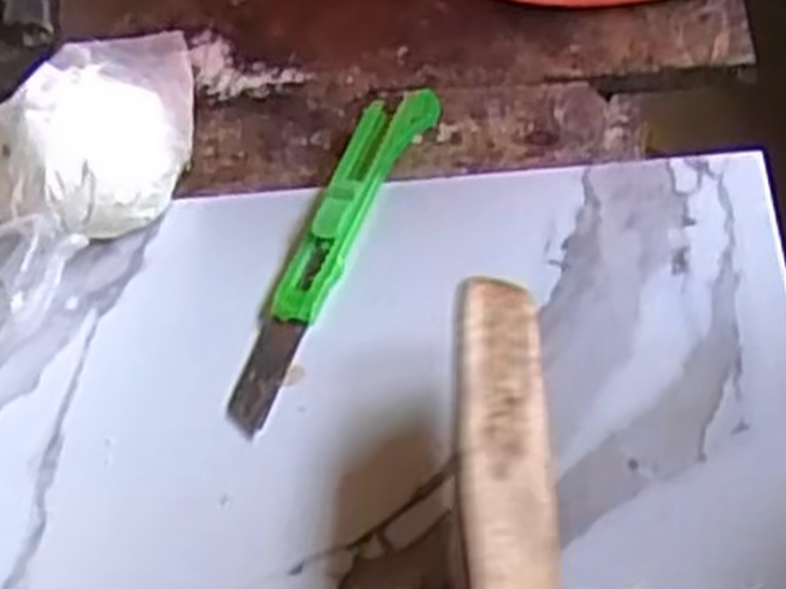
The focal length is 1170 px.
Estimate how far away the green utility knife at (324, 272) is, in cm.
54.5
